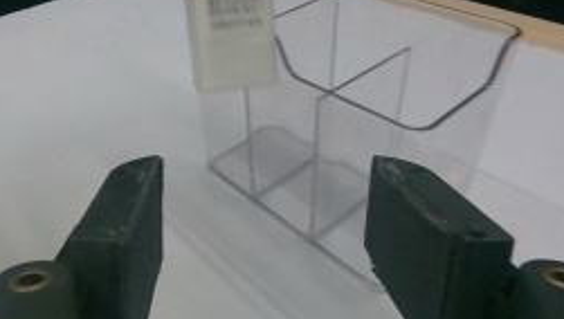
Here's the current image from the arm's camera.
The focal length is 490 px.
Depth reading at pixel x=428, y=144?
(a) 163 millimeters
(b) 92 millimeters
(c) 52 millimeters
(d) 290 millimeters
a

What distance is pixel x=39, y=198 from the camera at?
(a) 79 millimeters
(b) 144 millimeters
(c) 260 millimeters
c

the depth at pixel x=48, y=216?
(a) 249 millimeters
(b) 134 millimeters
a

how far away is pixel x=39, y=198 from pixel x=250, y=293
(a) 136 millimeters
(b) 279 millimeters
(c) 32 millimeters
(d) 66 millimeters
a

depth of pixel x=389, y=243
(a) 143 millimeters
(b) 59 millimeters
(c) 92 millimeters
c

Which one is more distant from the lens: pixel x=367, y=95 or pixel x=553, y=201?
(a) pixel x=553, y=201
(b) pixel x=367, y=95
a

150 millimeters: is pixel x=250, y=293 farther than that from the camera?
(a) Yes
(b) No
a

